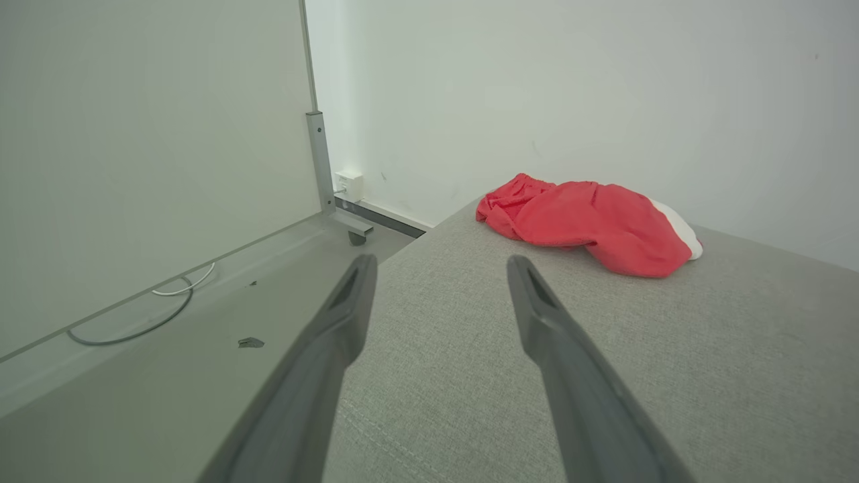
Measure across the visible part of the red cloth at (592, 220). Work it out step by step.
Physical size ≈ 23.8 cm
Endpoints: (496, 189), (691, 252)
Size in pixels = sqrt((691 - 496)^2 + (252 - 189)^2) = 205 px
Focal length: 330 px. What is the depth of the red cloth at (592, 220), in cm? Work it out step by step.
Depth = focal length * physical size / size in pixels = 330 * 23.8 / 205 = 38.3 cm
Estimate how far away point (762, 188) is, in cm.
53.8
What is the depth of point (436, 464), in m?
0.20
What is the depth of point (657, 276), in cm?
32.1
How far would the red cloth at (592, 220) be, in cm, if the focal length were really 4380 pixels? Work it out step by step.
Depth = focal length * physical size / size in pixels = 4380 * 23.8 / 205 = 508.5 cm
